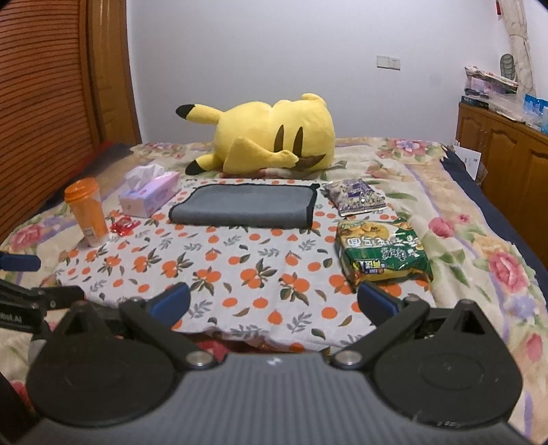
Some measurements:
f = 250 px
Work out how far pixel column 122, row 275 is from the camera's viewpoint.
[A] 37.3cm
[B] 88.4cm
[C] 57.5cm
A
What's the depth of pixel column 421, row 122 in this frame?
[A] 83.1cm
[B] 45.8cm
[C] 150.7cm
C
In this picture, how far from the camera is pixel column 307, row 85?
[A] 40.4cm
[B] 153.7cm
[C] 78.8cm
B
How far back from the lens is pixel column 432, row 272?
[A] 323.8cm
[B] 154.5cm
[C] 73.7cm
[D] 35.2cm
D
